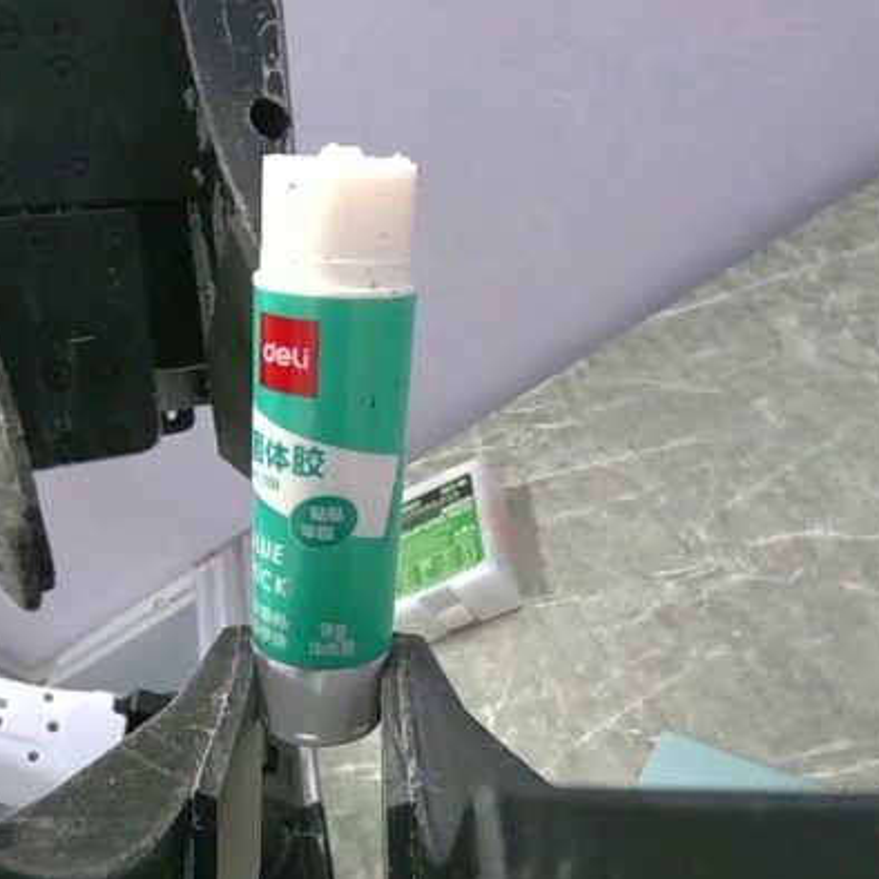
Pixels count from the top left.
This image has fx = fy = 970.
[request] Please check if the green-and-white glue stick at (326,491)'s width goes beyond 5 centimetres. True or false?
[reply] False.
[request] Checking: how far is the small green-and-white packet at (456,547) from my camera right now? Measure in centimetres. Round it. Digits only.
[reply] 62
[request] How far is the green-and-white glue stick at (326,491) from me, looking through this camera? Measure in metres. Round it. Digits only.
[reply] 0.12
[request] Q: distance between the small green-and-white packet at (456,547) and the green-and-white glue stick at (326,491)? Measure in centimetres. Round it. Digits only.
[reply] 51
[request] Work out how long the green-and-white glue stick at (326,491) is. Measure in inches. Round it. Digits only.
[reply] 3
